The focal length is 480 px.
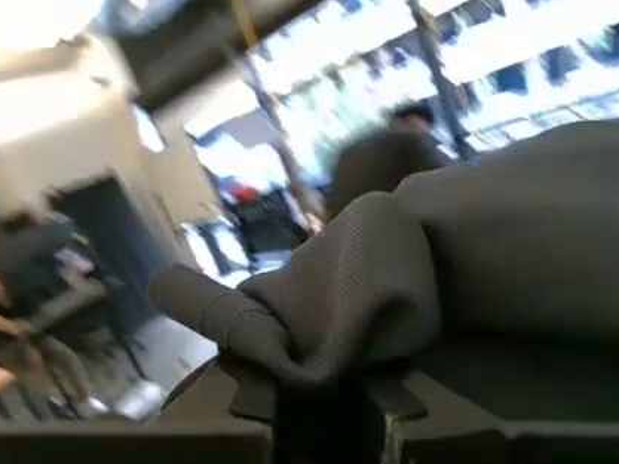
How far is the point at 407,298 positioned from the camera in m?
0.08

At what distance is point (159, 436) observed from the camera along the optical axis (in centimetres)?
3.3

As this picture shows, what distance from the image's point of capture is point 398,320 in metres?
0.08

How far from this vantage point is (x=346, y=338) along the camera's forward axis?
78 millimetres

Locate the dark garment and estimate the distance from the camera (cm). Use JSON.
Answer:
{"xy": [318, 325], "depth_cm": 8.5}

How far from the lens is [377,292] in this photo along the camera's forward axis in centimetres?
8.0

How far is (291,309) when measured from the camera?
89 mm

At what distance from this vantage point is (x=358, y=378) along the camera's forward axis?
74mm

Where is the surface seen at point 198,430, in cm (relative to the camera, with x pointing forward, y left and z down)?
(3.4, 0.8, 1.4)

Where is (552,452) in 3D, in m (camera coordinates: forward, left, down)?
(0.036, -0.017, 0.016)

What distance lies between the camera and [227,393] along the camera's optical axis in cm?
6.4
